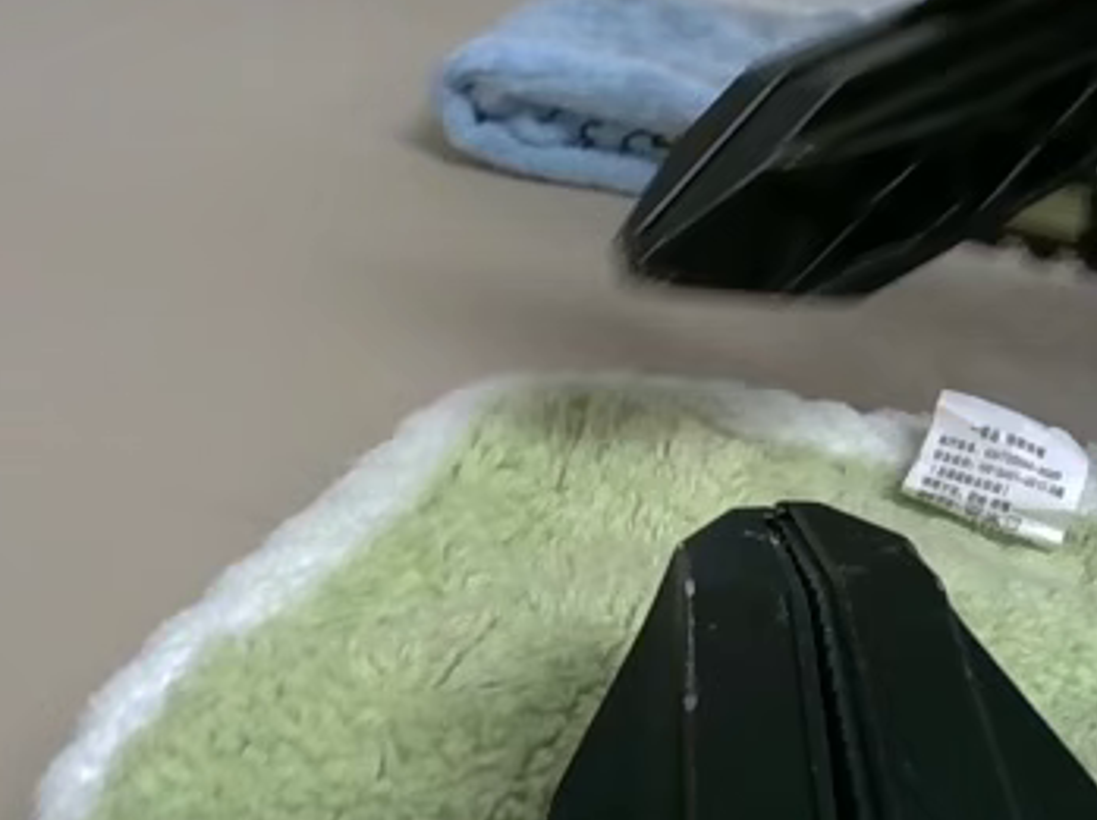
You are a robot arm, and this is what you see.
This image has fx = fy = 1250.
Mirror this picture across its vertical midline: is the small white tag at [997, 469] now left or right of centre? Left.
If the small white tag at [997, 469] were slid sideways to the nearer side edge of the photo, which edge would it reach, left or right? Right.
